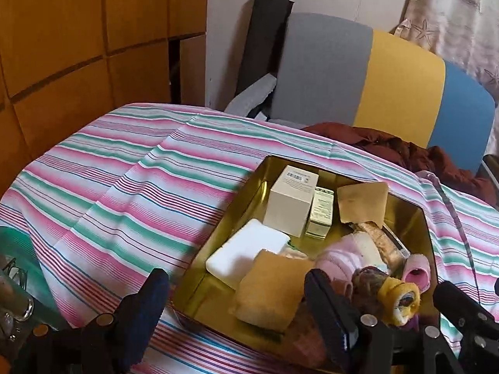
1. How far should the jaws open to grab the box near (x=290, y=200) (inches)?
Close to 1.9 in.
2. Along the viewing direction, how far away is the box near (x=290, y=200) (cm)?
About 26.4 cm.
